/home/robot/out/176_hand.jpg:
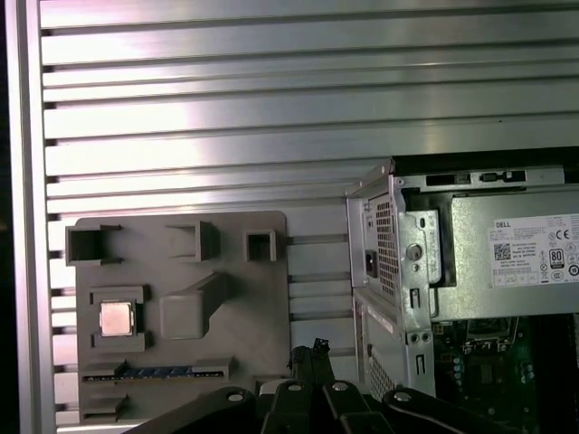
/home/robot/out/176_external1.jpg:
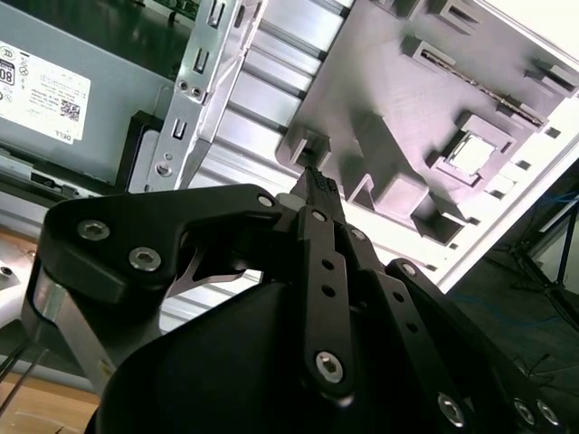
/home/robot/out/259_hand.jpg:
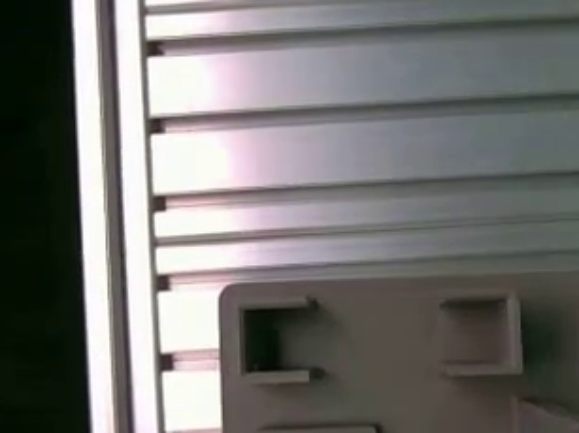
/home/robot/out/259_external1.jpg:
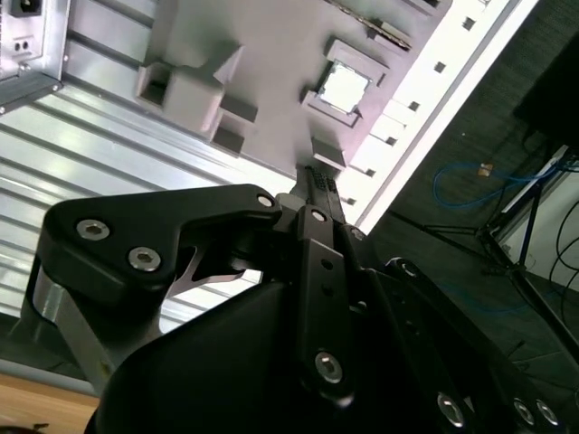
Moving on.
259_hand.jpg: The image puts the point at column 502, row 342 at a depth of 329mm.
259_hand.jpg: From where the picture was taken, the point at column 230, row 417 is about 366mm away.
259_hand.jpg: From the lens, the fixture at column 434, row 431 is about 351mm away.
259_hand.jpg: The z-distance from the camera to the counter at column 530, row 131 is 376mm.
